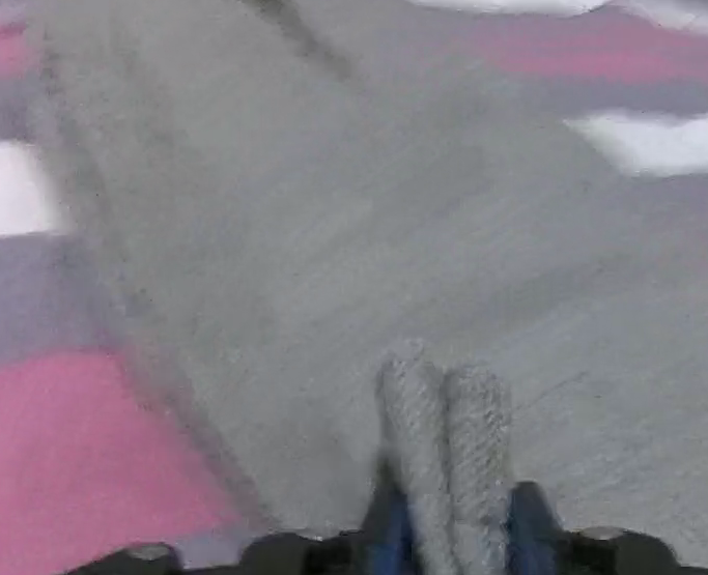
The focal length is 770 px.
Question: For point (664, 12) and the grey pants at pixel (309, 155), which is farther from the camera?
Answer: point (664, 12)

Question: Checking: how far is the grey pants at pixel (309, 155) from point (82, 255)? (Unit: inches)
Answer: 3.5 inches

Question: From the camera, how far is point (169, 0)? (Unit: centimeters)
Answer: 32.7 centimeters

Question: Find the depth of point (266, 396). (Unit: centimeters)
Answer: 17.7 centimeters

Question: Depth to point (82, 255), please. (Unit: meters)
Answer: 0.207 meters

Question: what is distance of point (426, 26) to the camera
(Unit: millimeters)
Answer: 390 millimeters

